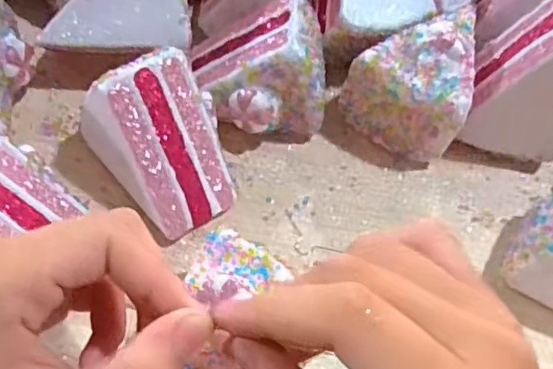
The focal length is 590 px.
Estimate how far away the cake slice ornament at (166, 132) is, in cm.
30.2
